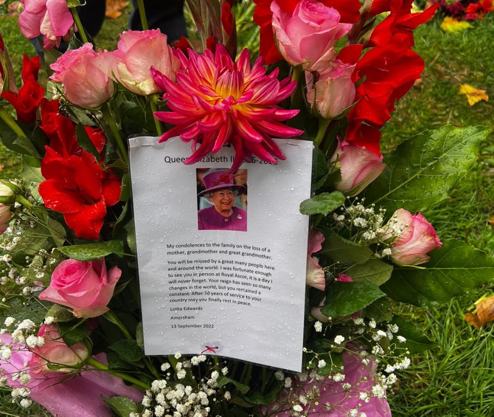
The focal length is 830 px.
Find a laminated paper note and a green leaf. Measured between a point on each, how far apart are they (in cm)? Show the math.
Laminated paper note: at (223, 251), depth ≈ 73.4 cm
Green leaf: at (426, 167), depth ≈ 78.7 cm
Gap across the image ≈ 20.5 cm
Depth gap = 78.7 − 73.4 = 5.3 cm
Straight-line distance = √(gap across the image² + depth gap²) = √(20.5² + 5.3²) = 21.2 cm
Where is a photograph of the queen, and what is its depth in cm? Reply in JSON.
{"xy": [222, 201], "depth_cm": 71.1}
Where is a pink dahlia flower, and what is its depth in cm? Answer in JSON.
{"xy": [226, 105], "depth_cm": 63.4}
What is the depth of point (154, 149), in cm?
69.4
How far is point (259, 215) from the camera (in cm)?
71.2
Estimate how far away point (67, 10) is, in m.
0.705
